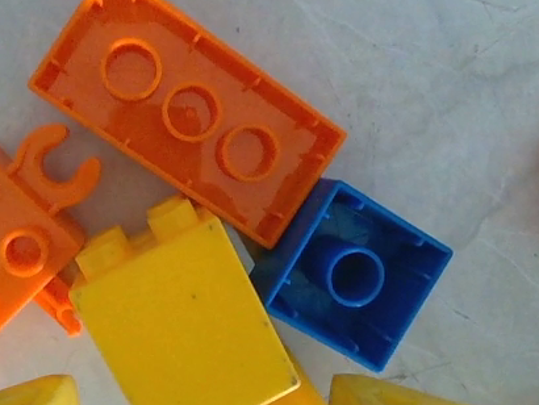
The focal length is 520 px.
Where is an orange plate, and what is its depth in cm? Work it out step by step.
Position in the image: (134, 69)
Opposite edges: (68, 23), (311, 188)
Apparent size = √((311 - 68)² + (188 - 23)²) = 294 px
Real size ≈ 6.3 cm
Depth = focal length · real size / apparent size = 520 · 6.3 / 294 = 11.1 cm
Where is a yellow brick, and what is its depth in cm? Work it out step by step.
Position in the image: (175, 318)
Opposite edges: (106, 361), (248, 284)
Apparent size = √((248 - 106)² + (361 - 284)²) = 162 px
Real size ≈ 3.1 cm
Depth = focal length · real size / apparent size = 520 · 3.1 / 162 = 10.0 cm
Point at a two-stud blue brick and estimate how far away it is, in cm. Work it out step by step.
Position in the image: (351, 272)
Opposite edges: (284, 234), (415, 314)
Apparent size = √((415 - 284)² + (314 - 234)²) = 153 px
Real size ≈ 3.3 cm
Depth = focal length · real size / apparent size = 520 · 3.3 / 153 = 11.2 cm
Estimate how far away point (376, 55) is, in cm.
13.0
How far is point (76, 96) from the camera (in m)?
0.111
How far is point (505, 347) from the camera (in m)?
0.143
